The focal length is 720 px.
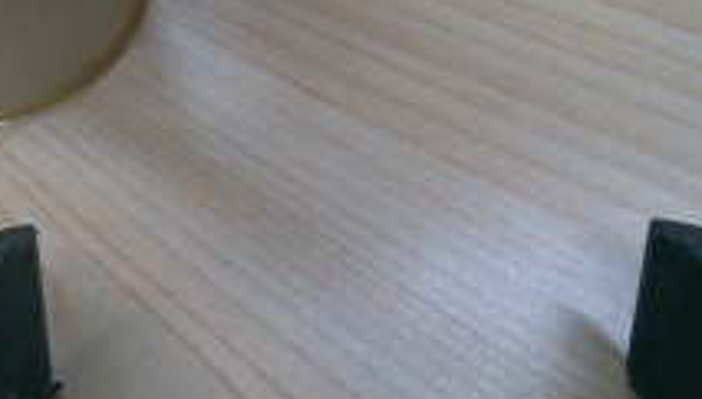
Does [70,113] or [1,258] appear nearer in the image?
[1,258]

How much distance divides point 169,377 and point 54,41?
0.181ft

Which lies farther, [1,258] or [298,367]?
[298,367]

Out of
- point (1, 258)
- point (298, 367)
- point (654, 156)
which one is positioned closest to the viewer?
point (1, 258)

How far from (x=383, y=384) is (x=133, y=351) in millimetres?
36

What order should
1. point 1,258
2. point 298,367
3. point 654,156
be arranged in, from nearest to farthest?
point 1,258, point 298,367, point 654,156

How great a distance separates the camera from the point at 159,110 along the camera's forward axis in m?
0.120

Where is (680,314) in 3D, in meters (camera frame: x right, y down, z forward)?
(0.036, 0.013, 0.083)

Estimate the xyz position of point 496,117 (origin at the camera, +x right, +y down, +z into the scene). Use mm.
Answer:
(24, -14, 126)

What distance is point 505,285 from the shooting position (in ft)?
0.363

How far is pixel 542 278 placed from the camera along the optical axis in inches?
4.40

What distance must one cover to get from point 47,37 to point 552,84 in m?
0.085

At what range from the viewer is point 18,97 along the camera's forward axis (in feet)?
0.372

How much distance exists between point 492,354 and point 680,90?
6.2cm

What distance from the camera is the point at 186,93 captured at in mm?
122

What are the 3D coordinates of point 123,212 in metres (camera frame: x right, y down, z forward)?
(-0.036, 0.002, 0.110)

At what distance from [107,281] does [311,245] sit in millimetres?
31

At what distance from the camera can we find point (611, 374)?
0.106 m

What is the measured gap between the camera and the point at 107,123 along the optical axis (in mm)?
118

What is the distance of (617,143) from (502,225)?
0.088 ft

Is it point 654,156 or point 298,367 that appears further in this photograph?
point 654,156

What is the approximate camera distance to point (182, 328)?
0.102 meters

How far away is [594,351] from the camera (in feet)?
0.351
